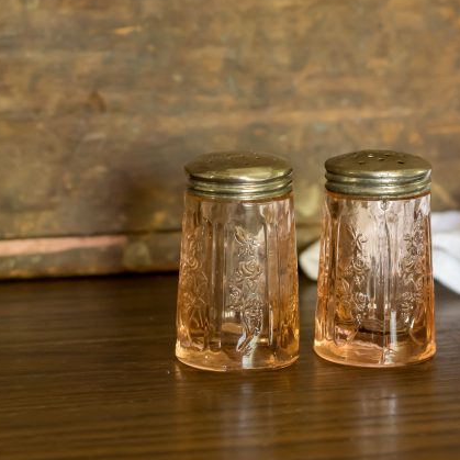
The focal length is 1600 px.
Operator: How far from the camera would you say the metal shaker lid at pixel (x=239, y=176) is?
Robot: 59.5 centimeters
Operator: Which is the more distant of pixel (x=45, y=128) and the salt shaker at pixel (x=237, y=264)?
Robot: Pixel (x=45, y=128)
Operator: Need to know if pixel (x=357, y=325) is further from the camera than pixel (x=34, y=287). Yes or no?
Robot: No
Operator: Give the depth of the glass shaker base at pixel (x=234, y=362) relative to the camera.
Robot: 60.0 centimeters
Operator: Need depth of pixel (x=396, y=320) from the camera.
Robot: 61.0 centimeters
Operator: How far off is the glass shaker base at pixel (x=234, y=362) from pixel (x=34, y=287)?
Robot: 14.6 centimeters
